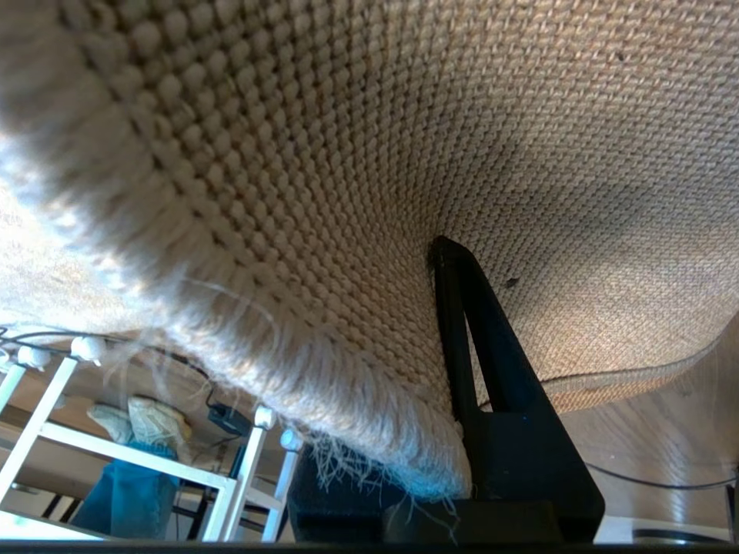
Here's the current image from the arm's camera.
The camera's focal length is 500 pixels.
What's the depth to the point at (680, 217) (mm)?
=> About 135 mm.
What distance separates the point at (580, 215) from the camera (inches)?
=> About 5.2 in.
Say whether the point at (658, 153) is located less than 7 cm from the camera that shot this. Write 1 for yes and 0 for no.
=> 0
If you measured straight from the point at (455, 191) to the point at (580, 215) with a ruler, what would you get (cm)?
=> About 3.7 cm.
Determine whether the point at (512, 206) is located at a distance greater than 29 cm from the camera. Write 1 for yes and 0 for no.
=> 0
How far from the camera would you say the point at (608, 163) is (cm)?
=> About 12.0 cm.
